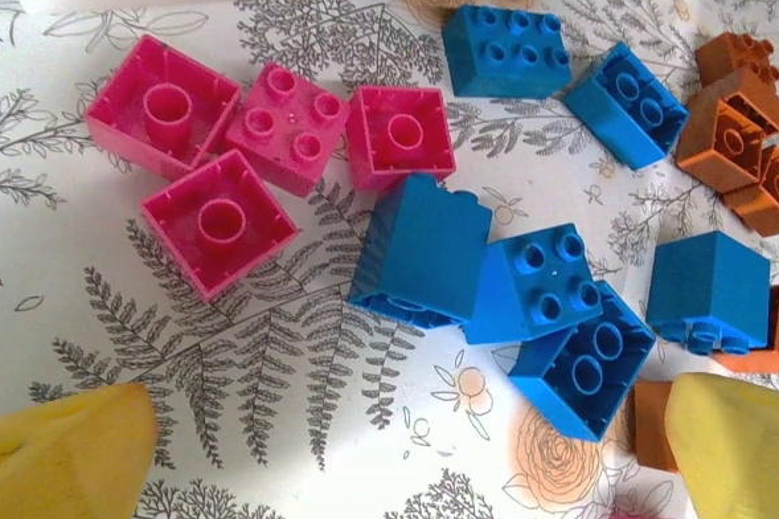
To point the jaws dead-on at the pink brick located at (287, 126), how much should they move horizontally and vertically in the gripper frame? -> left: 0.04m; up: 0.03m
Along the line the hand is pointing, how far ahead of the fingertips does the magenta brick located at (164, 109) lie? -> 0.08m
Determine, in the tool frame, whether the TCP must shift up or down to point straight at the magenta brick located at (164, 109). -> up
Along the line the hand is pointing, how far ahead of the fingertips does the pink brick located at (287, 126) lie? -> 0.09m
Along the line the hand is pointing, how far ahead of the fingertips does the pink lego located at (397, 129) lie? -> 0.11m
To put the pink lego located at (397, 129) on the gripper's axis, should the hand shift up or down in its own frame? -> up
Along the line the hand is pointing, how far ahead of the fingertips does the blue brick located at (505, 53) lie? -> 0.14m
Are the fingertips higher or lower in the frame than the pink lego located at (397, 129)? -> lower
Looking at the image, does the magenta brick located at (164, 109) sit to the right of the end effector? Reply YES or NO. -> NO
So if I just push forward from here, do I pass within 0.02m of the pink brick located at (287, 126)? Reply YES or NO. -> NO
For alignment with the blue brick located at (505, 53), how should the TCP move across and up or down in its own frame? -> right: 0.04m; up: 0.04m
